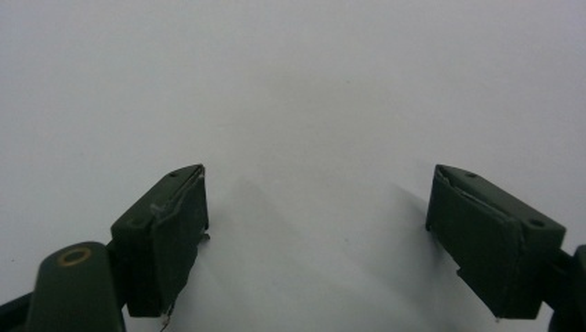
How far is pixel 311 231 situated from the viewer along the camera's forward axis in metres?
0.10

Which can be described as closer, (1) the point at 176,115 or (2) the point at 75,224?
(2) the point at 75,224

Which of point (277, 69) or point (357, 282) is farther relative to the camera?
point (277, 69)

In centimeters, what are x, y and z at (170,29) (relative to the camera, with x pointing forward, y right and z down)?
(15.6, -6.3, -7.1)

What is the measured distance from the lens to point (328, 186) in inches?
4.45

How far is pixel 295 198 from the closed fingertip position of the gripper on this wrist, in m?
0.01

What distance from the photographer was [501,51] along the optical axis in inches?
5.93

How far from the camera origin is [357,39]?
0.504 ft

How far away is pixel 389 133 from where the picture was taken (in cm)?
12.5

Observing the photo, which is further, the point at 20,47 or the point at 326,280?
the point at 20,47

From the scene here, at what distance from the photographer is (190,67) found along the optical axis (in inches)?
5.62

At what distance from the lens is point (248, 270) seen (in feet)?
0.32

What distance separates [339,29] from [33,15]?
0.16m

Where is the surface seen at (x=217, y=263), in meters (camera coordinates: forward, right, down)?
(0.099, -0.025, 0.032)

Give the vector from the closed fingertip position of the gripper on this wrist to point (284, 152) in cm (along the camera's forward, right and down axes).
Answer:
(0.8, -1.2, -1.2)

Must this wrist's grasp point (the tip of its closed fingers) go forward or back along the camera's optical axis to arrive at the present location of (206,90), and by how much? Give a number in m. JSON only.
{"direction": "forward", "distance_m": 0.023}

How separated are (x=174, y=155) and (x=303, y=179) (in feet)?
0.17

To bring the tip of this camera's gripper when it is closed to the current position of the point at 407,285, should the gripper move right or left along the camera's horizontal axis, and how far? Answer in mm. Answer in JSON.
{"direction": "right", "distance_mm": 28}

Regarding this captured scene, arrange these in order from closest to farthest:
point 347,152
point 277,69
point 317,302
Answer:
point 317,302, point 347,152, point 277,69

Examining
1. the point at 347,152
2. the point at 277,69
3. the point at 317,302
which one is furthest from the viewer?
the point at 277,69

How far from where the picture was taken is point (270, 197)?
0.11m

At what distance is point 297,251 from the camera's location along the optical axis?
0.332 feet

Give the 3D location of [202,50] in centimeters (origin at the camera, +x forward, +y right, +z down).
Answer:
(14.8, -4.5, -5.7)

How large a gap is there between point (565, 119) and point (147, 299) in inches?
6.73

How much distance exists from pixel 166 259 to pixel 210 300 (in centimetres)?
3.9

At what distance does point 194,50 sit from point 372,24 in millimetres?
94

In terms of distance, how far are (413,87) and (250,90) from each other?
75mm
